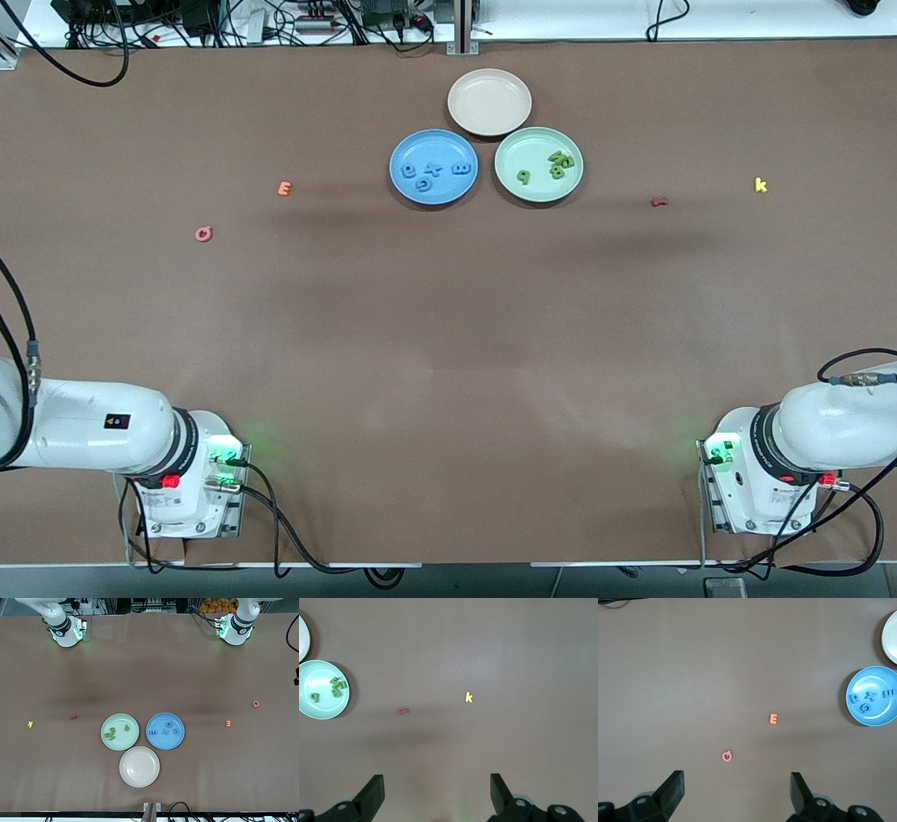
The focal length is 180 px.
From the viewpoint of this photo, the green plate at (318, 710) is 624 mm away.
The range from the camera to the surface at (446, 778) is 681 mm.
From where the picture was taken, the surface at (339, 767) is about 673 mm away.
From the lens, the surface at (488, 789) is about 690 mm away.
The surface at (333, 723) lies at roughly 644 mm from the camera.
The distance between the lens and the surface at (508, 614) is 587 mm.
